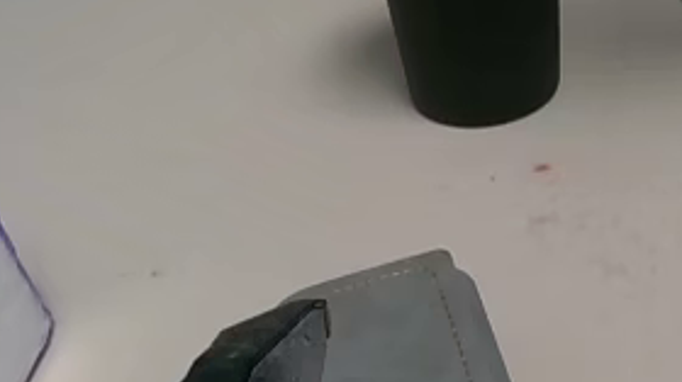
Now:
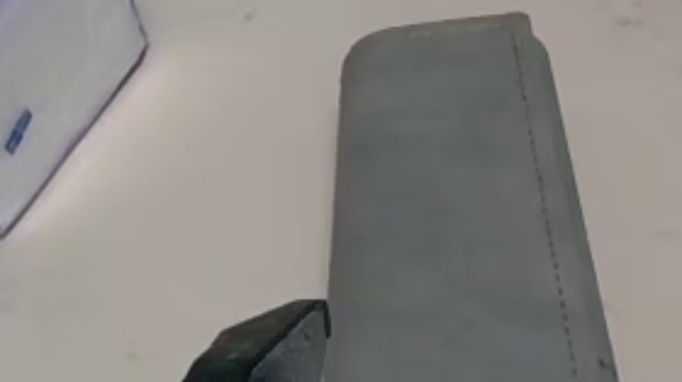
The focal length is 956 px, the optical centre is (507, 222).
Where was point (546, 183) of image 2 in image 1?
out of view
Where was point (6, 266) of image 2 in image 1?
out of view
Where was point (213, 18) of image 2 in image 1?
[118, 280]
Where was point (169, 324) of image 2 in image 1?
out of view
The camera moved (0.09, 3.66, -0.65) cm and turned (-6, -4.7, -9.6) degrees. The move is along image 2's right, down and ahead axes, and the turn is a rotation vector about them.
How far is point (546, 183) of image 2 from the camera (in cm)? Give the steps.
Match in image 1: out of view, so can't triangulate
Depth ≈ 21.9 cm
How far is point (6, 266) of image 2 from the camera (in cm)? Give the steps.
Match in image 1: out of view, so can't triangulate
Depth ≈ 24.1 cm
